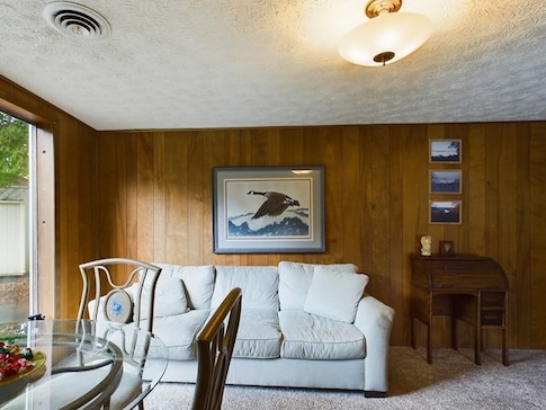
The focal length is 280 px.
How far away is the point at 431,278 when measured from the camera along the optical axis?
2610mm

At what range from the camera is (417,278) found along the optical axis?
288 centimetres

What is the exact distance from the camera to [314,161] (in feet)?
9.95

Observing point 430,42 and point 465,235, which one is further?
point 465,235

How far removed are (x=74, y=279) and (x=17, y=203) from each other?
33.3 inches

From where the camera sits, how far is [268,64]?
1.74 m

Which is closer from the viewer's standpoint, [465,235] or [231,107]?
[231,107]

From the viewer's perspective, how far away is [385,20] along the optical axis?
1185mm

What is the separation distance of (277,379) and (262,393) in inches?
5.7

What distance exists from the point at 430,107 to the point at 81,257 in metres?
3.55

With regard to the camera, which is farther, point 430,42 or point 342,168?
point 342,168

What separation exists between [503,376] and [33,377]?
10.5ft

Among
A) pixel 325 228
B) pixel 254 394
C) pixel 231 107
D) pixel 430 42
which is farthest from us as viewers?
pixel 325 228

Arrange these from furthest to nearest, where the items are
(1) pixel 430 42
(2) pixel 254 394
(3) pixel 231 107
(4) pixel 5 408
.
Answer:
(3) pixel 231 107, (2) pixel 254 394, (1) pixel 430 42, (4) pixel 5 408

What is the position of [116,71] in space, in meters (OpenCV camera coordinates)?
(-1.02, -0.87, 1.71)

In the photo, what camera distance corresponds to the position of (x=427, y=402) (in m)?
2.06

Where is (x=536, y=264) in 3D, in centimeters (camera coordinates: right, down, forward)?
(261, 59, 306)

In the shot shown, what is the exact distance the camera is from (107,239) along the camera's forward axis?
9.66 feet

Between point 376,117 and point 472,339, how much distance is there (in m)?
2.40

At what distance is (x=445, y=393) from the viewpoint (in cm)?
218

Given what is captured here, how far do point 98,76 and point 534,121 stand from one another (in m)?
3.95

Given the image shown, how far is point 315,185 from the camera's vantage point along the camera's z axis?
2993mm

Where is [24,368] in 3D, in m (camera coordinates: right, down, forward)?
(-0.94, 0.62, 0.98)
